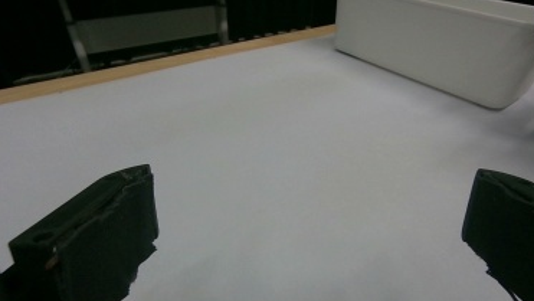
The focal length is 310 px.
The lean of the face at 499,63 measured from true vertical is 4 degrees.
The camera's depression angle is 36 degrees.
